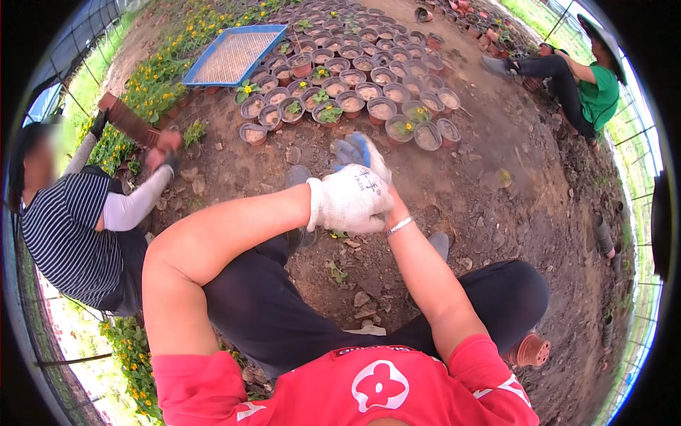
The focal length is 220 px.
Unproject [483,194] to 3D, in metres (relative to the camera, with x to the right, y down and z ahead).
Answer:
(0.530, -0.111, 0.648)

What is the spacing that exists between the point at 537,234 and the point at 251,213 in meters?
0.996

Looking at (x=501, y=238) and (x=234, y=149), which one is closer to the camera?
(x=501, y=238)

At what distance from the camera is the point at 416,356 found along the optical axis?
0.787ft

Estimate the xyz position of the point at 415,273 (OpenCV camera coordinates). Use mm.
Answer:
(123, 76, 320)

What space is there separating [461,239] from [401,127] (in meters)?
0.414

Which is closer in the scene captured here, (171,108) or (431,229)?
(431,229)

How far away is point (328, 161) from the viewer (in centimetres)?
70.1

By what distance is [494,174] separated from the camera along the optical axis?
2.039ft

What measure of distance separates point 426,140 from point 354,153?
1.178ft

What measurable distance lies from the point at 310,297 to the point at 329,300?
6.0 centimetres

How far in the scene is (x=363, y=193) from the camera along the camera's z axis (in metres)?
0.256

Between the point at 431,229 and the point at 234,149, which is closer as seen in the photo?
the point at 431,229

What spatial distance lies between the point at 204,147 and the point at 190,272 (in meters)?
0.768

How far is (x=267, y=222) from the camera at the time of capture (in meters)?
0.230

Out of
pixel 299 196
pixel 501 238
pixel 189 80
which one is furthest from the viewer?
pixel 189 80

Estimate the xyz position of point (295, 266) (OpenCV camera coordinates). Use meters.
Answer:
(-0.131, 0.129, 0.679)

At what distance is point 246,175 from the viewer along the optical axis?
73.2 cm

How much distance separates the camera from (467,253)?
2.081 ft

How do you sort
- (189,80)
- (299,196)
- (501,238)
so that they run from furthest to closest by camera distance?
(189,80) → (501,238) → (299,196)

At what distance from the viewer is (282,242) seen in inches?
14.75

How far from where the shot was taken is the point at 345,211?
0.838ft

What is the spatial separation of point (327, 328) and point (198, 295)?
0.263 m
